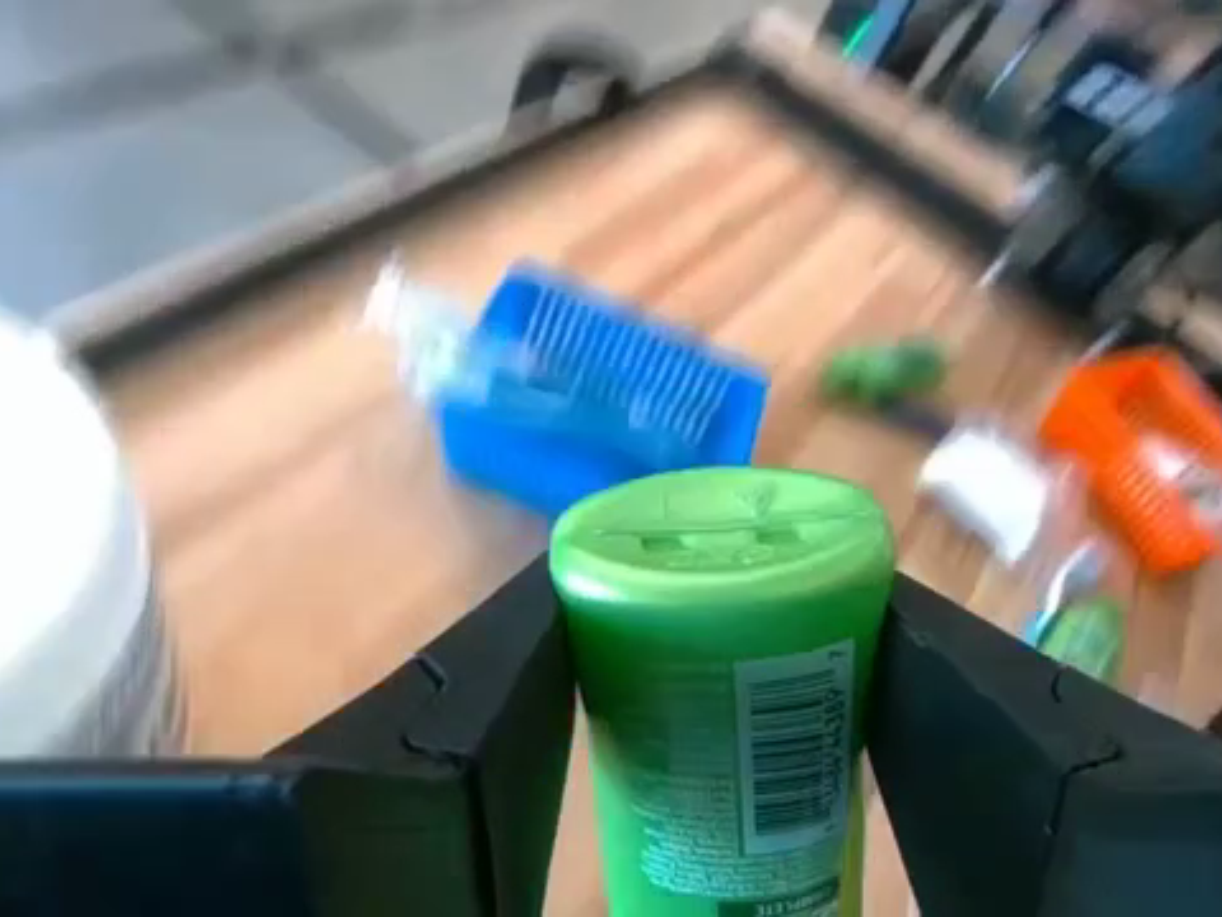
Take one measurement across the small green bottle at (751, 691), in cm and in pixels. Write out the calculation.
Physical size ≈ 3.1 cm
Edges: (581, 691), (869, 691)
Apparent size = 869 − 581 = 288 px
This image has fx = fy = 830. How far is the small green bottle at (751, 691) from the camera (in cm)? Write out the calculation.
Distance = focal length × physical size ÷ apparent size = 830 × 3.1 ÷ 288 = 8.9 cm
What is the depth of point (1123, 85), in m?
0.460
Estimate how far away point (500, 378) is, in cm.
39.4
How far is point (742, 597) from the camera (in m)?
0.081
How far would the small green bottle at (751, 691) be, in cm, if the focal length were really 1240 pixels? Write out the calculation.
Distance = focal length × physical size ÷ apparent size = 1240 × 3.1 ÷ 288 = 13.3 cm
